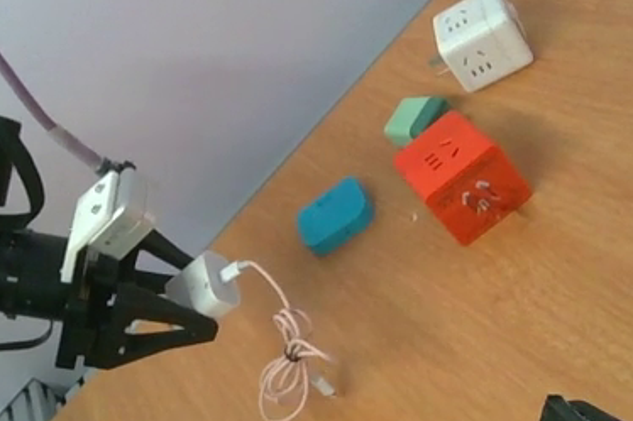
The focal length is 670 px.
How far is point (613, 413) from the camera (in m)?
0.339
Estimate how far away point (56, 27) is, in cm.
63.9
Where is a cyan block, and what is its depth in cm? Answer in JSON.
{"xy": [341, 213], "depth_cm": 55.6}
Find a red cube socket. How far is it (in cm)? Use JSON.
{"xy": [457, 171], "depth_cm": 43.3}
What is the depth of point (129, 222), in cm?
38.6
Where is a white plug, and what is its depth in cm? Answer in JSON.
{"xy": [484, 46], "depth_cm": 52.2}
